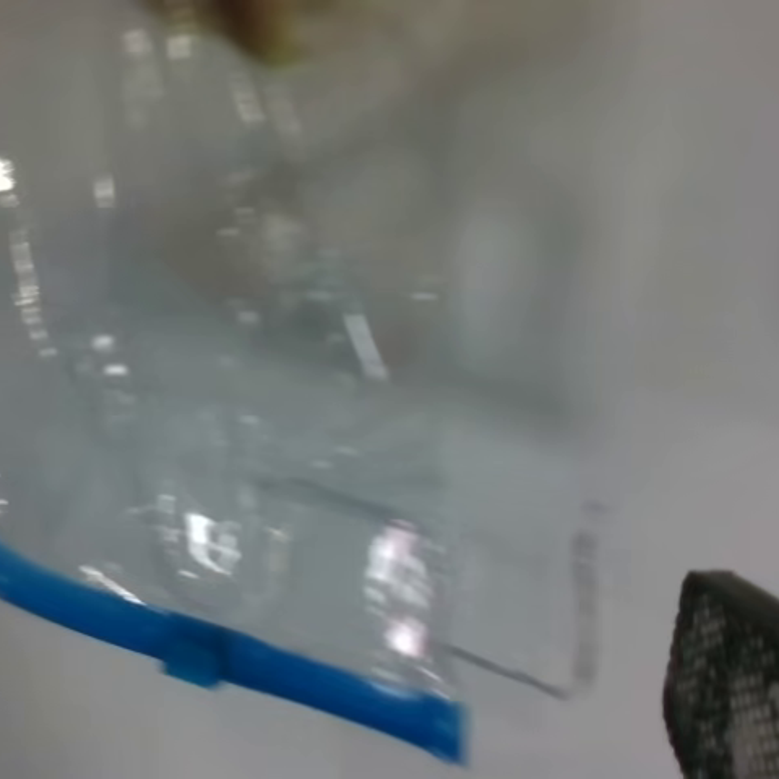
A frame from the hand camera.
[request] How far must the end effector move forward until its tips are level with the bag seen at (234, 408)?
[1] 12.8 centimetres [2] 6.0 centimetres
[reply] [1] 12.8 centimetres
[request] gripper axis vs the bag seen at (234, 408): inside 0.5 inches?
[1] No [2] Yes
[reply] [1] No
